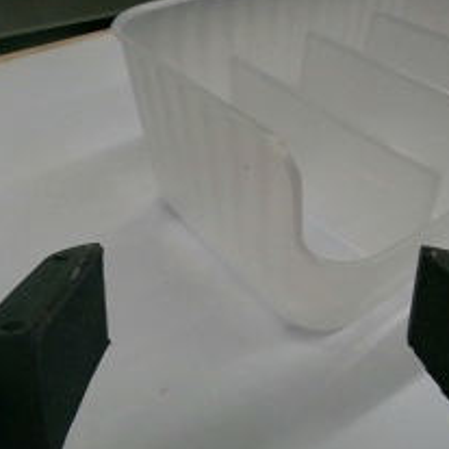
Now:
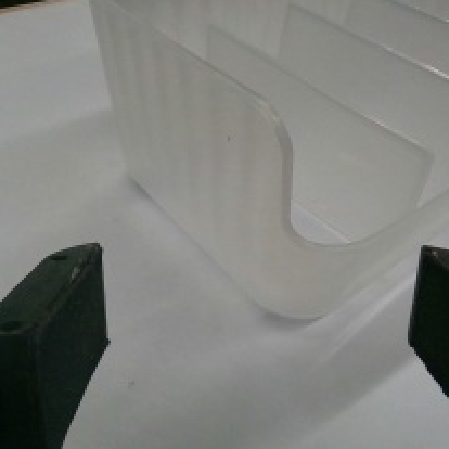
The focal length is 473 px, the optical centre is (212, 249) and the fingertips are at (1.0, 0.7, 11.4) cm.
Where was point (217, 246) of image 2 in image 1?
[242, 263]
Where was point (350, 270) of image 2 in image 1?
[366, 284]
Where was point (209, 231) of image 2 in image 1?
[233, 249]
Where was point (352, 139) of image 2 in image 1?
[366, 161]
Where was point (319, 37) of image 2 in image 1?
[337, 64]
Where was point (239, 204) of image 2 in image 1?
[258, 226]
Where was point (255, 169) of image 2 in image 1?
[270, 194]
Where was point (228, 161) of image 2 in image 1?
[246, 187]
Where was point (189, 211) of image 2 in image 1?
[215, 231]
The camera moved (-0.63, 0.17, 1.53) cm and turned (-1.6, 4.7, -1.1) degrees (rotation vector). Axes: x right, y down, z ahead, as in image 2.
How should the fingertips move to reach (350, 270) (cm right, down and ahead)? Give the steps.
Match in image 1: (366, 284)
Lens distortion: small
Without the rotation = (366, 284) rotated by (1.6, -4.7, 1.1) degrees = (323, 273)
Disparity in x = 323 - 350 = -27 px
Pixels from centre = 323 - 212 = 111 px
Depth = (focal length × move right - pixels from centre × move ahead) / disparity = (473 × (-0.63) - 111 × 1.53) / (-27) = (-297.99 - 169.83) / (-27) = -467.82 / (-27) = 17.3 cm
Right of the camera = (x - centre x) × depth / focal length = (350 - 212) × 17.3 / 473 = 5.0 cm
Down from the camera = (y - centre y) × depth / focal length = (270 - 249) × 17.3 / 473 = 0.8 cm
Offset = (right, down, depth) - fingertips = (5.0, 0.8, 17.3) - (1.0, 0.7, 11.4) = (4.0, 0.1, 5.9) cm
Between the fingers? no
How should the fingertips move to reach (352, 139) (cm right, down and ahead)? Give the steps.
Match in image 1: (366, 161)
Lens distortion: small
Without the rotation = (366, 161) rotated by (1.6, -4.7, 1.1) degrees = (327, 152)
Disparity in x = 327 - 352 = -25 px
Pixels from centre = 327 - 212 = 115 px
Depth = (focal length × move right - pixels from centre × move ahead) / disparity = (473 × (-0.63) - 115 × 1.53) / (-25) = (-297.99 - 175.95) / (-25) = -473.94 / (-25) = 19.0 cm
Right of the camera = (x - centre x) × depth / focal length = (352 - 212) × 19.0 / 473 = 5.6 cm
Down from the camera = (y - centre y) × depth / focal length = (139 - 249) × 19.0 / 473 = -4.4 cm
Offset = (right, down, depth) - fingertips = (5.6, -4.4, 19.0) - (1.0, 0.7, 11.4) = (4.6, -5.1, 7.6) cm
Between the fingers? no
